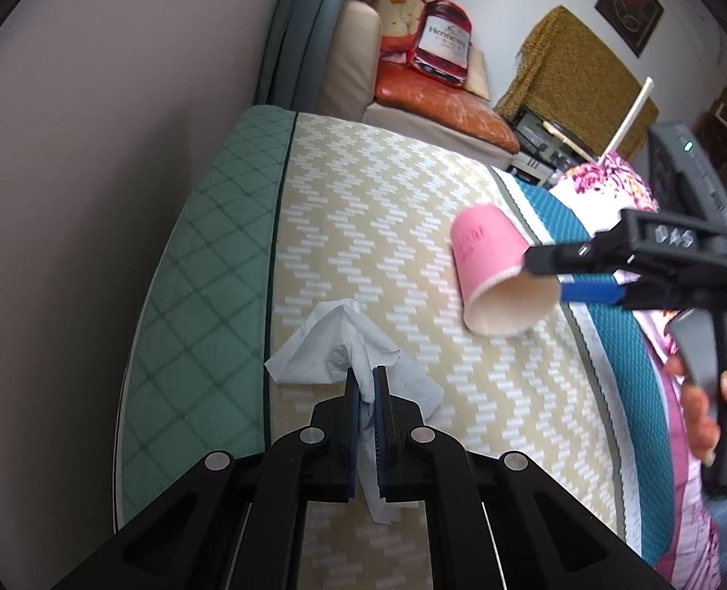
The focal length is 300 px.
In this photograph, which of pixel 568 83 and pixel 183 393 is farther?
pixel 568 83

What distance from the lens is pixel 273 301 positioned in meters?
0.18

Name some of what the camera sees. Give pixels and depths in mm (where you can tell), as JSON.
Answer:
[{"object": "zigzag-patterned bedspread", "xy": [381, 219], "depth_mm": 249}, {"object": "cushioned seat", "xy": [441, 126], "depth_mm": 938}, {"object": "red bag", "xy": [441, 42]}]

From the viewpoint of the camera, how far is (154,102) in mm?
225

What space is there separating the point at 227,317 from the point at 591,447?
30.5 cm

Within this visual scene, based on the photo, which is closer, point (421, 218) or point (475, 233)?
point (475, 233)

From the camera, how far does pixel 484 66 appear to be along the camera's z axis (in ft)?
3.77

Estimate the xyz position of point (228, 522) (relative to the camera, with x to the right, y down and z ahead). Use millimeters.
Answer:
(-30, 50, 47)

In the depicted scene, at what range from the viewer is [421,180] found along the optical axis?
12.40 inches

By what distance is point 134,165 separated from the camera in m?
0.23

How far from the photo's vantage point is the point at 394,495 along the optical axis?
0.06 meters

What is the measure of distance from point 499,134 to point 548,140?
735mm

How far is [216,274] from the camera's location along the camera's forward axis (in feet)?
0.57

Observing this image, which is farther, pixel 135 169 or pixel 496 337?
pixel 135 169

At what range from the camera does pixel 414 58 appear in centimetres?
96.3

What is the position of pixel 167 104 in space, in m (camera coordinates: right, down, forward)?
(-0.244, -0.240, 0.261)

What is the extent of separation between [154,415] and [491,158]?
50.39 inches

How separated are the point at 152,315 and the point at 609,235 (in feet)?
0.81
